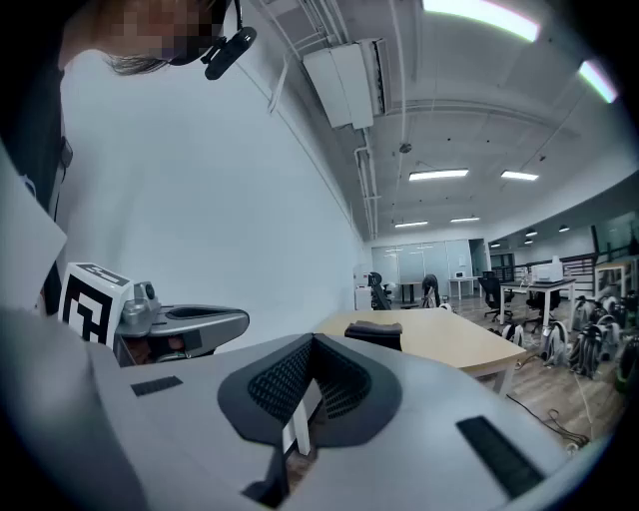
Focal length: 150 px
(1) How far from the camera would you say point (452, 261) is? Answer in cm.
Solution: 425.2 cm
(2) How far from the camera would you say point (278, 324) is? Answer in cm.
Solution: 64.8 cm
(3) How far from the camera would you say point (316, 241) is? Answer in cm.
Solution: 120.4 cm
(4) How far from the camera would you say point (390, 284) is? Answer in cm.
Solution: 502.7 cm
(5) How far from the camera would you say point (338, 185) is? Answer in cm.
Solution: 249.0 cm
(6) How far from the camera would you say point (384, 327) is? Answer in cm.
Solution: 59.5 cm
